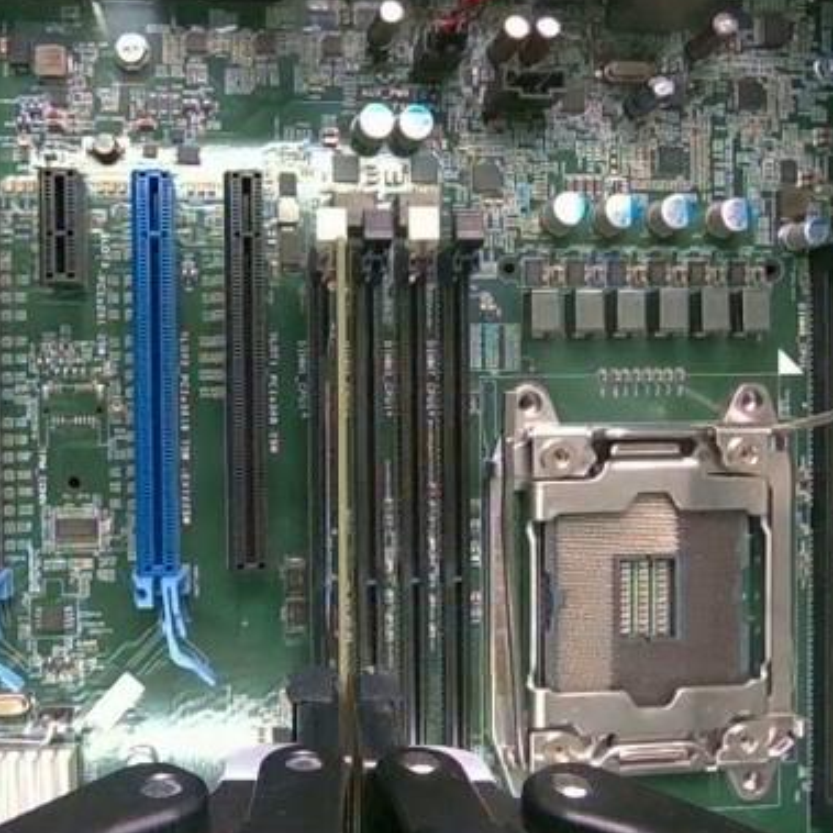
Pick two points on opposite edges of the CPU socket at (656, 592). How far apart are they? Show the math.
True span ≈ 7.7 cm
Endpoints: (489, 592), (792, 592)
Apparent span = 792 − 489 = 303 px
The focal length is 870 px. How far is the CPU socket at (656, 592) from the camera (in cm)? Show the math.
Depth = focal length × true span / apparent span = 870 × 7.7 / 303 = 22.1 cm
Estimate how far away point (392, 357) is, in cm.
20.4
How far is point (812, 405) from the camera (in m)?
0.215
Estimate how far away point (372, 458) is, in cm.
20.4
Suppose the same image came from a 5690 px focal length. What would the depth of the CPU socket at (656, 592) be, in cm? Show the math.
Depth = focal length × true span / apparent span = 5690 × 7.7 / 303 = 144.6 cm
